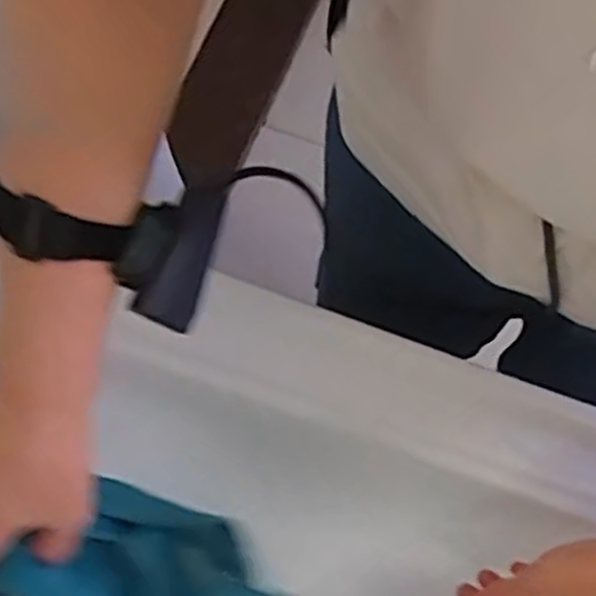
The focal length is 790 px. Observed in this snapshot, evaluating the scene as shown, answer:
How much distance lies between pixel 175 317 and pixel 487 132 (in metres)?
0.185

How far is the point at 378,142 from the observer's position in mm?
445

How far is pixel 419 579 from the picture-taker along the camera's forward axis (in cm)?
53.5

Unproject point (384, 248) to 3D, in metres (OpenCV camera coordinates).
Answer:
(0.062, -0.034, 0.560)

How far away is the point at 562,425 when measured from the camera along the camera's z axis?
0.461 meters

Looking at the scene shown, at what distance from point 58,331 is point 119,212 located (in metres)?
0.063

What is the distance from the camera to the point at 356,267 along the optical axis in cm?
56.1

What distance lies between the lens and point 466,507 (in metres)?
0.514

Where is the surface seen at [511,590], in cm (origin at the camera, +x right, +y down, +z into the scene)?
(11.7, 16.0, 40.8)

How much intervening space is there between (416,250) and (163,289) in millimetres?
232

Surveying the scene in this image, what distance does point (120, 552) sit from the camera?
484 millimetres

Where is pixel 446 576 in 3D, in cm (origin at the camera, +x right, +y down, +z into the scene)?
(10.4, 19.6, 52.7)

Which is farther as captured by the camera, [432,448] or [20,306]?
[432,448]

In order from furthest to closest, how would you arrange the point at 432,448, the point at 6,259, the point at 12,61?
the point at 432,448 > the point at 6,259 > the point at 12,61

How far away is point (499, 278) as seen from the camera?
441 mm

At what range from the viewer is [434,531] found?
1.726 feet

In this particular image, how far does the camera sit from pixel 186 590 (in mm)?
514

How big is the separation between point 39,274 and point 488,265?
0.766 ft

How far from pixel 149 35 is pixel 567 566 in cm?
31.6

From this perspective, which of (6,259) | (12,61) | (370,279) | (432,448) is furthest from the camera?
(370,279)

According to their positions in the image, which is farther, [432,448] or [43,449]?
[432,448]

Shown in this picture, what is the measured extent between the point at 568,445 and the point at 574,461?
0.41 inches
